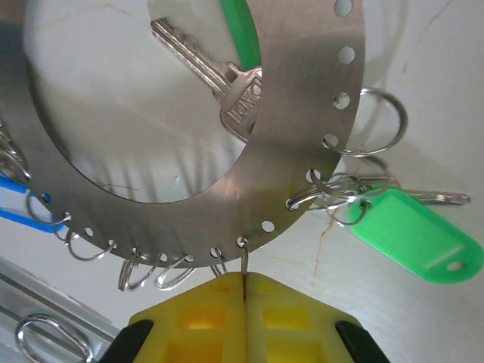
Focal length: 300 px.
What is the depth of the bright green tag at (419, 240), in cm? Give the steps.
True size ≈ 2.1 cm
Edges: (403, 266), (437, 215)
Apparent size = √((437 − 403)² + (266 − 215)²) = 61 px
Depth = focal length × true size ÷ apparent size = 300 × 2.1 ÷ 61 = 10.3 cm
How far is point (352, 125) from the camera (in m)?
0.086
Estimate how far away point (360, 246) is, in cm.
10.9
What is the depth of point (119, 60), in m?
0.101
